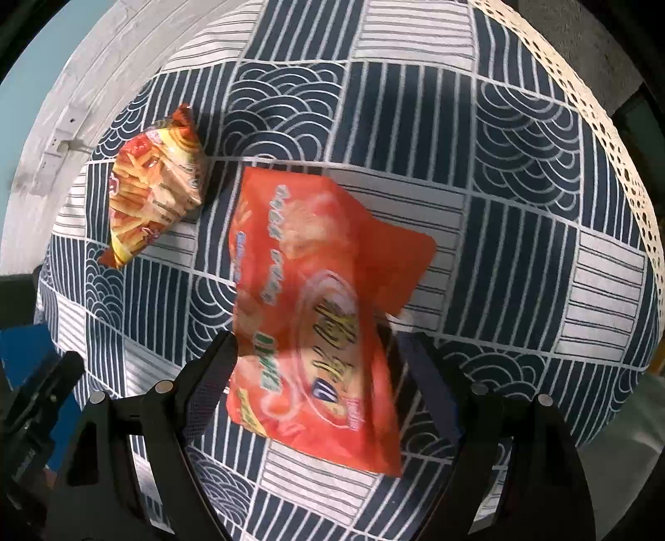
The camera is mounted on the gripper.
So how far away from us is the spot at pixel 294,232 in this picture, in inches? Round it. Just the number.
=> 4
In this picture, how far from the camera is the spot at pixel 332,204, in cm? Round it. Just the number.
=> 10
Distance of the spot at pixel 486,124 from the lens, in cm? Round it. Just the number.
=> 9
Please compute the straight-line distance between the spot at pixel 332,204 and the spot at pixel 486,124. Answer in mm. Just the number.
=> 87
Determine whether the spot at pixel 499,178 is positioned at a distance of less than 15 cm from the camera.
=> yes
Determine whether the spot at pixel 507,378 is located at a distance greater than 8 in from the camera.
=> no
